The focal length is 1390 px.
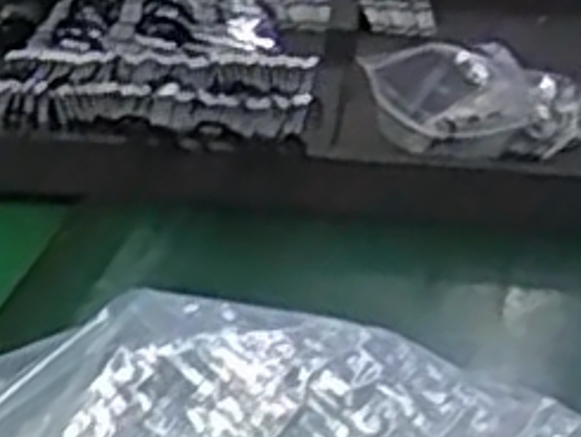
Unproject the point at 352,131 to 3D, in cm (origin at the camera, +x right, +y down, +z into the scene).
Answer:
(3.4, -4.8, 77.8)

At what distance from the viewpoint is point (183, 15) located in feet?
2.969

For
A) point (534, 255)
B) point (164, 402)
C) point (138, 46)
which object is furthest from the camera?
point (138, 46)

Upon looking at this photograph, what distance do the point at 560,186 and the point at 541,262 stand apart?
47 millimetres

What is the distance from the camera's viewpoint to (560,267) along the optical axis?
746 mm

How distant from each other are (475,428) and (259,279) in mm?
401

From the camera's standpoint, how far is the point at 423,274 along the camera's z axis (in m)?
0.750

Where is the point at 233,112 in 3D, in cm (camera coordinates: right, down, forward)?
(-3.2, -6.0, 78.7)

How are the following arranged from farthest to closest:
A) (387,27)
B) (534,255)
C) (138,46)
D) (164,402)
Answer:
1. (387,27)
2. (138,46)
3. (534,255)
4. (164,402)

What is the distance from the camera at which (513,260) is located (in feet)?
2.477

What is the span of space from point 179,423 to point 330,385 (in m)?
0.041

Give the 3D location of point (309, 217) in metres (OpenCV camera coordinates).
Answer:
(0.010, -0.001, 0.766)

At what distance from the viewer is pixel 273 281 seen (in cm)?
74.3

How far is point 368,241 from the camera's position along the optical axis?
2.493 ft

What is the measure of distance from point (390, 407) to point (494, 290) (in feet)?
1.285

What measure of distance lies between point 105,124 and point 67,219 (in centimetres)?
6.2

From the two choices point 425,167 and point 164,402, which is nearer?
point 164,402

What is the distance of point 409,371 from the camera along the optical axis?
363mm

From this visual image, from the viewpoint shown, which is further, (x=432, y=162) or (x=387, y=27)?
(x=387, y=27)

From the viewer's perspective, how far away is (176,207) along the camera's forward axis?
76.7 cm

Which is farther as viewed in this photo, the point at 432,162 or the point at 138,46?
the point at 138,46

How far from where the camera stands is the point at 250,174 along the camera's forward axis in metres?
0.763
